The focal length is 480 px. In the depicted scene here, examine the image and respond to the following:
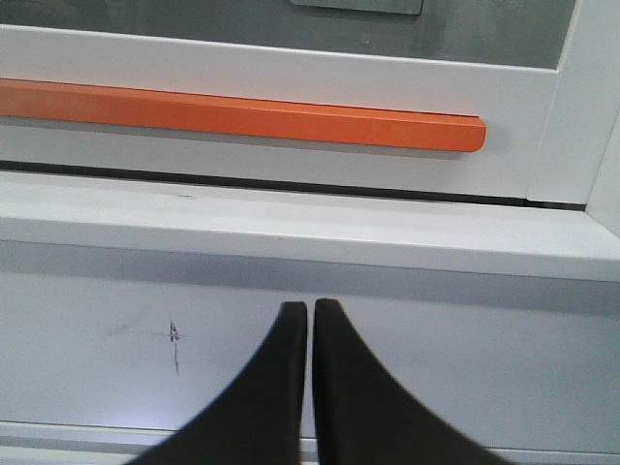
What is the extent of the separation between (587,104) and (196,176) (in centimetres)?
30.4

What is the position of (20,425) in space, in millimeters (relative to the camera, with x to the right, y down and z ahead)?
(-255, 179, 415)

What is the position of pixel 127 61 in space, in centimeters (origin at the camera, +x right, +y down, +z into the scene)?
(-13.4, -11.4, 34.4)

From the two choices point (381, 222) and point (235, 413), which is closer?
point (235, 413)

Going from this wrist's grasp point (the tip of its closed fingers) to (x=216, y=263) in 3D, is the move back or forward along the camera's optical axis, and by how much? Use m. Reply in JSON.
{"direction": "forward", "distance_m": 0.235}

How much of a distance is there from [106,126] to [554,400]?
1.404 feet

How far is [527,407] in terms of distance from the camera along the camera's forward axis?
416 mm

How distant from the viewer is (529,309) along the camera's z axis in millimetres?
373

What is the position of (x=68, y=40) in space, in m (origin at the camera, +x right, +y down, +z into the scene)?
(-0.173, -0.127, 0.337)

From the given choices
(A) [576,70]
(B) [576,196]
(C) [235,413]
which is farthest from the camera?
(B) [576,196]

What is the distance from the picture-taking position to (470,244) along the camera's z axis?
344 millimetres

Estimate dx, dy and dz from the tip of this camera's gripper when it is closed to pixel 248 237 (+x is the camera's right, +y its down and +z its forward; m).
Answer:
(-0.046, -0.017, 0.217)

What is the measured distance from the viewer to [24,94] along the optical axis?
0.33m

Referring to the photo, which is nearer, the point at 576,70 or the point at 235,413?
the point at 235,413

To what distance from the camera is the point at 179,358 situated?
39.1 cm

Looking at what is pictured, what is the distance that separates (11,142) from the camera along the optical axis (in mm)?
359

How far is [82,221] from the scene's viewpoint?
0.32m

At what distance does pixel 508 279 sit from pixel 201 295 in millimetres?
233

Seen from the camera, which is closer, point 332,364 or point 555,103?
point 332,364

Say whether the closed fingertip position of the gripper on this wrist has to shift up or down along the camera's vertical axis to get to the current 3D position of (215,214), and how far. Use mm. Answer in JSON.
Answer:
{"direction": "up", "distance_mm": 34}

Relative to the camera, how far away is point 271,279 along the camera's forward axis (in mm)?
365

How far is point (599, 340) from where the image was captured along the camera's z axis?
387 millimetres

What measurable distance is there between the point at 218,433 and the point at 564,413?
1.456 feet

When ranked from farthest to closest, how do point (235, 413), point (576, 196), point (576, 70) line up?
point (576, 196) > point (576, 70) > point (235, 413)

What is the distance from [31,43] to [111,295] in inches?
7.51

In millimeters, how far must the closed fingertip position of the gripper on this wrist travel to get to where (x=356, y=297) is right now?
255
